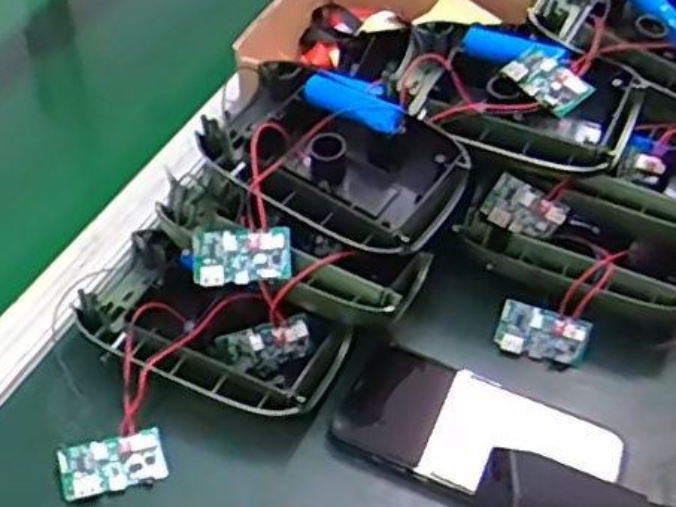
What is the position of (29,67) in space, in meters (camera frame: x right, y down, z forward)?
(-0.415, -0.249, 1.161)

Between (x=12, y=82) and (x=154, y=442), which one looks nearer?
(x=154, y=442)

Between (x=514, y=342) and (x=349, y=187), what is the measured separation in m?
0.144

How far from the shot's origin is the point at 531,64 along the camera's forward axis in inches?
21.80

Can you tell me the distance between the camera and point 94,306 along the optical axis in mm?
514

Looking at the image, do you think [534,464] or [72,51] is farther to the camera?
[72,51]

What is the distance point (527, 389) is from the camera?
51.9 centimetres

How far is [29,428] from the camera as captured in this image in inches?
19.14

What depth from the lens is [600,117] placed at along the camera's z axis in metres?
0.559

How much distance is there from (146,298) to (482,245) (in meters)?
0.219

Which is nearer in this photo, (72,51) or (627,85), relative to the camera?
(627,85)

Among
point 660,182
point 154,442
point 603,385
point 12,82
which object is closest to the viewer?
point 154,442

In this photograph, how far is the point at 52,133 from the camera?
121.5 centimetres

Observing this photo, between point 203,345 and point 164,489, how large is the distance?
0.095m

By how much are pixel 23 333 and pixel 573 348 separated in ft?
1.150

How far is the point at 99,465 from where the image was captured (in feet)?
1.532

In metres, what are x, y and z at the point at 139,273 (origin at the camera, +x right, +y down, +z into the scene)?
(-0.129, 0.013, 0.559)

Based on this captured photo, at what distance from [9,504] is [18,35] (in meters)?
0.833

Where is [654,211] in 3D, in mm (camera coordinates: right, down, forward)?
(200, -27, 548)

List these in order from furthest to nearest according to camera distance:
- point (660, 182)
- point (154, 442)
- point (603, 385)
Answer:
point (660, 182) → point (603, 385) → point (154, 442)

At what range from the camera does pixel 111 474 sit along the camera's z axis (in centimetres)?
46.6

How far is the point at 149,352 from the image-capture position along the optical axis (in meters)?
0.504
